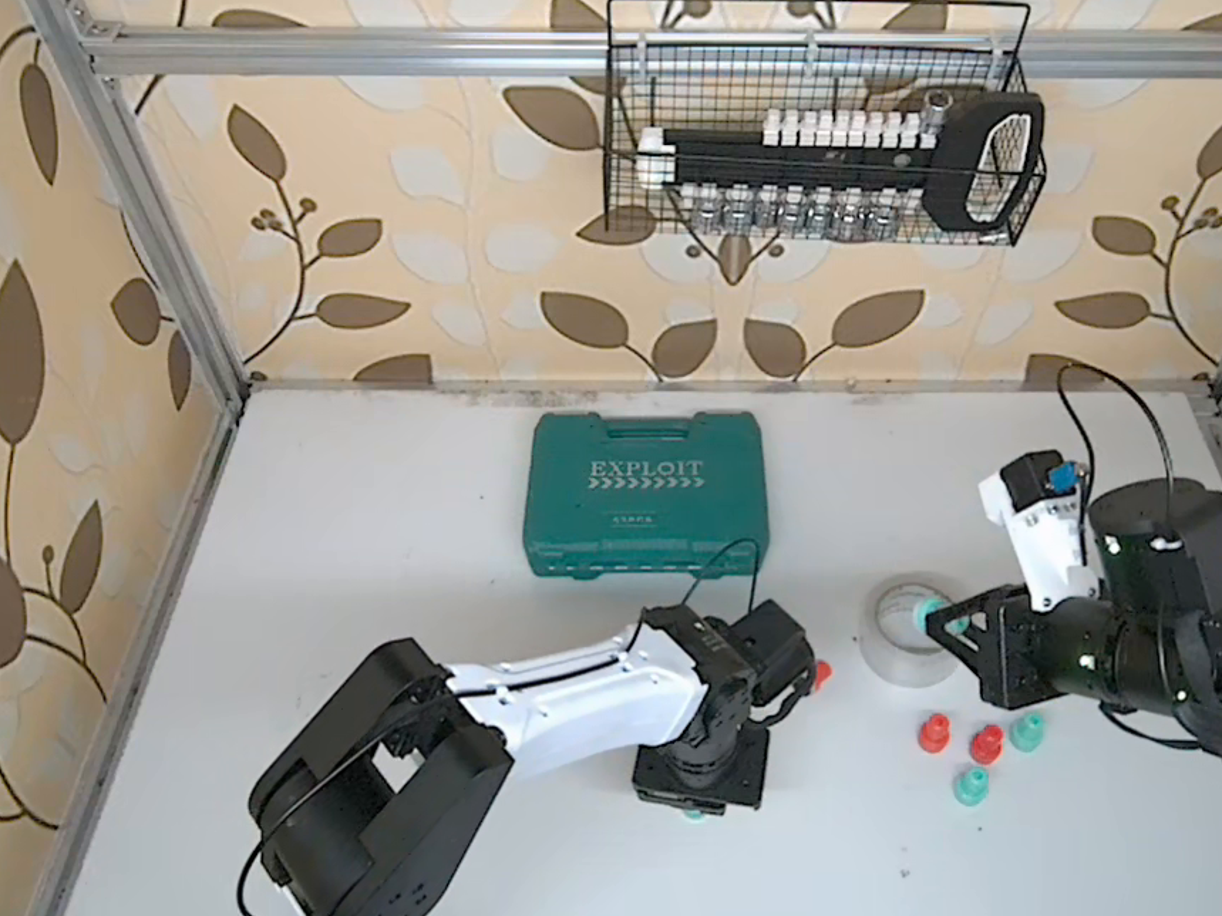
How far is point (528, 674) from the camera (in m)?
0.56
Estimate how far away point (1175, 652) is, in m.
0.51
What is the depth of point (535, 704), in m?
0.54
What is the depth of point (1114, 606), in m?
0.55
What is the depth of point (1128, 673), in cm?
55.7
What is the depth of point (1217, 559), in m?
0.50
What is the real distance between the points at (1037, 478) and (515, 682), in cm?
32.4
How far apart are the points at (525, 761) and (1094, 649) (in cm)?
31.5
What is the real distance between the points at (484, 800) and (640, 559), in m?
0.55
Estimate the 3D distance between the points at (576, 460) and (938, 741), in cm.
45.4
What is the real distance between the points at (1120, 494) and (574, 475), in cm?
63.2
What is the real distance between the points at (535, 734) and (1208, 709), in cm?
32.5
